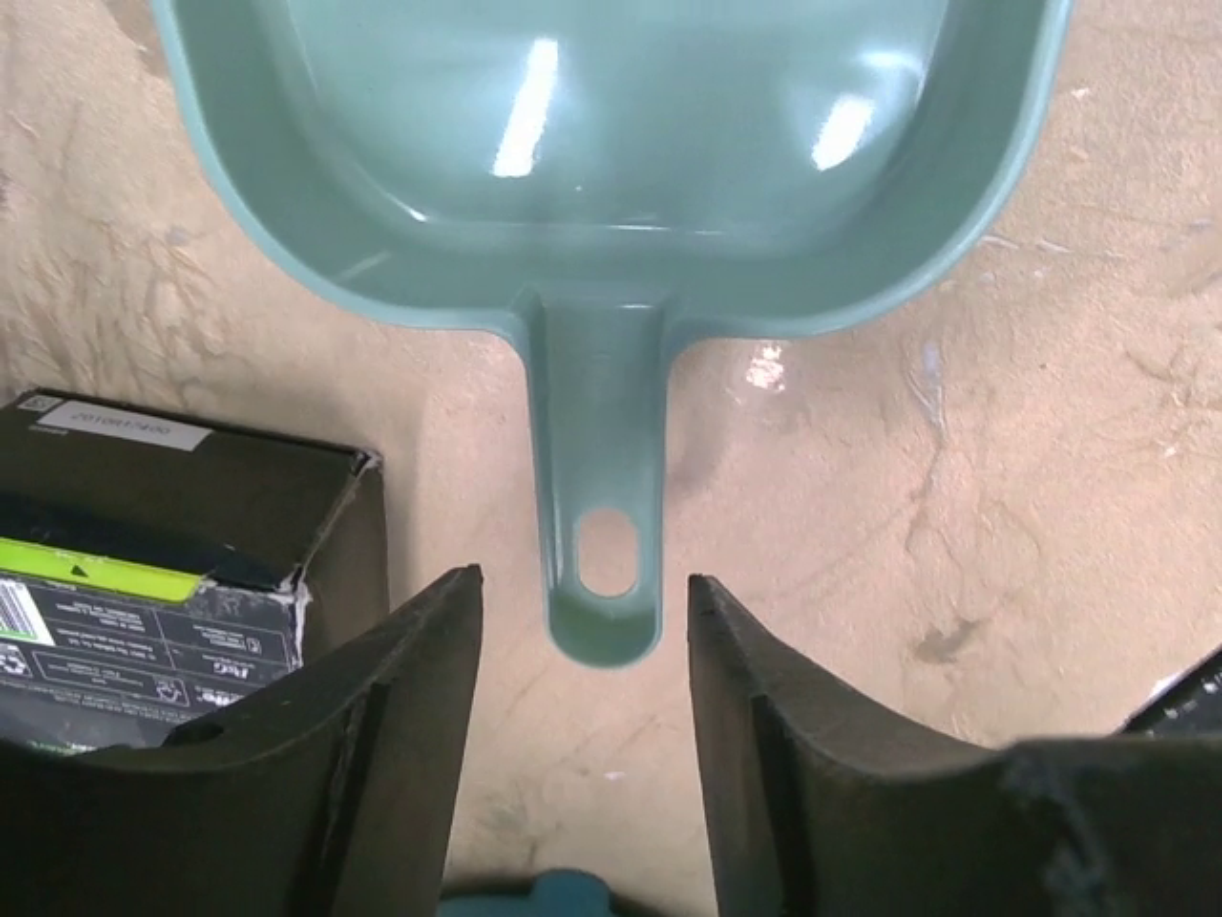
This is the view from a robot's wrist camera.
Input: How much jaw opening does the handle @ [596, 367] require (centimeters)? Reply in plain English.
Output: To grasp the handle @ [596, 367], the gripper must open about 2.7 cm.
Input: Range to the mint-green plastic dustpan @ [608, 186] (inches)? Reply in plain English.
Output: The depth of the mint-green plastic dustpan @ [608, 186] is 5.9 in.
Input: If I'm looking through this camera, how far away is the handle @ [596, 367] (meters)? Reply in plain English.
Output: Seen from the camera, the handle @ [596, 367] lies at a depth of 0.146 m.
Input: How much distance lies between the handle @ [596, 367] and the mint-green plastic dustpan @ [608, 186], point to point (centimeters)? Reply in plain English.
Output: Measured in 3D, the distance from the handle @ [596, 367] to the mint-green plastic dustpan @ [608, 186] is 3.7 cm.
